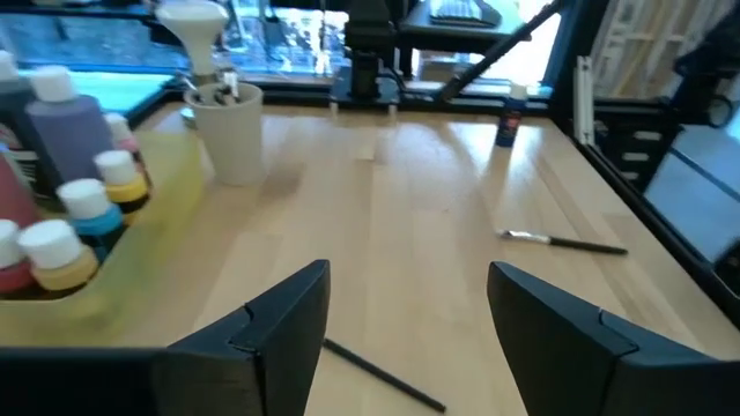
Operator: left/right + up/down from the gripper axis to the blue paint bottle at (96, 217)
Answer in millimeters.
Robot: 226 mm to the left, 48 mm down
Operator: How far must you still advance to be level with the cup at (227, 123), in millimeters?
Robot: 326 mm
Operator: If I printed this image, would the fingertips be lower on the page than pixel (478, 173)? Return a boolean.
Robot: true
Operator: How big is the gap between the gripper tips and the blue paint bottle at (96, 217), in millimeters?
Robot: 288 mm
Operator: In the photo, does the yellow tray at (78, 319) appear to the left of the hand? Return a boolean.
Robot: true
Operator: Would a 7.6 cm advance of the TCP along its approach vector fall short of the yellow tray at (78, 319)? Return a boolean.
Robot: true
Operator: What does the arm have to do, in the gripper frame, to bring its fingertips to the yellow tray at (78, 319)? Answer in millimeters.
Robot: 216 mm to the left, 103 mm down, 119 mm forward
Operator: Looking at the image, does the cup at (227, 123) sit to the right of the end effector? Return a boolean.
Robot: false
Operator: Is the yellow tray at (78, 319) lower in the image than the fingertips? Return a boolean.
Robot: true
